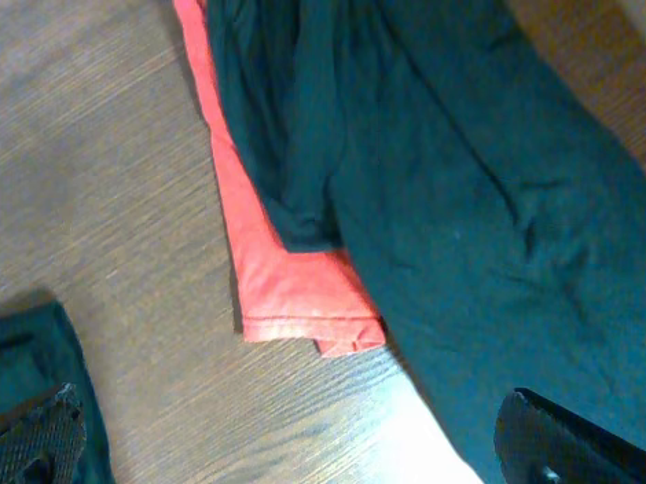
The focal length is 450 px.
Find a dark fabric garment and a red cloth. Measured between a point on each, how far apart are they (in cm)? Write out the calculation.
Dark fabric garment: at (432, 158), depth ≈ 28.8 cm
Red cloth: at (303, 297), depth ≈ 29.9 cm
Gap across the image ≈ 12.3 cm
Depth gap = 29.9 − 28.8 = 1.1 cm
Straight-line distance = √(gap across the image² + depth gap²) = √(12.3² + 1.1²) = 12.3 cm
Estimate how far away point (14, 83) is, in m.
0.315
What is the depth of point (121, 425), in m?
0.296
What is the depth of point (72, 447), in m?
0.092
